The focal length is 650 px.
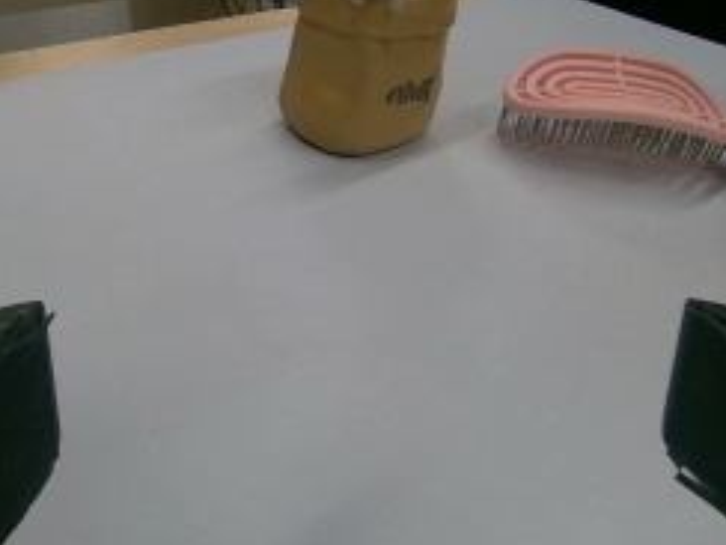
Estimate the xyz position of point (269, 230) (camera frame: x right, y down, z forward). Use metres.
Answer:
(-0.040, -0.018, 0.271)

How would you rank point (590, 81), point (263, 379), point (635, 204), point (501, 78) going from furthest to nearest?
point (501, 78)
point (590, 81)
point (635, 204)
point (263, 379)

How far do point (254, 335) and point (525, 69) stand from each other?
0.763 ft

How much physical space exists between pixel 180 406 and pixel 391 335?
79 mm

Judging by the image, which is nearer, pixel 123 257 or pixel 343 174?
pixel 123 257

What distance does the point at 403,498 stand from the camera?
0.18 metres

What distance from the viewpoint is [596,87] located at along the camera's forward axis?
1.194 ft

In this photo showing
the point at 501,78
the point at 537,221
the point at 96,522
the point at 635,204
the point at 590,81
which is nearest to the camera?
the point at 96,522

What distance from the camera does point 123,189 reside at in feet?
0.92

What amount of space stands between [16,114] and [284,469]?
0.25m

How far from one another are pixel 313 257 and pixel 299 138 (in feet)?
0.35

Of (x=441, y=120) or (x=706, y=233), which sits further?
(x=441, y=120)

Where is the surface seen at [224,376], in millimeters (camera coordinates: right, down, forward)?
(-44, 33, 202)

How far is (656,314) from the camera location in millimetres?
265

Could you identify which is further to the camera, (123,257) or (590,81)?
(590,81)

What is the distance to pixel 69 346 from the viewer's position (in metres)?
0.20

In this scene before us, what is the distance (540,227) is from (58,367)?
0.21 m

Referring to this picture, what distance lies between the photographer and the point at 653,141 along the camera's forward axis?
37.2 centimetres

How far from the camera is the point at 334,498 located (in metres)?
0.17

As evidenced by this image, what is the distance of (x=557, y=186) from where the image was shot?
34.0cm

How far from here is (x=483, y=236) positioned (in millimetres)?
291

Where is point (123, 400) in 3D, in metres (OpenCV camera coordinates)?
(-0.072, 0.039, 0.188)

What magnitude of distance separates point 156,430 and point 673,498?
15.0 cm
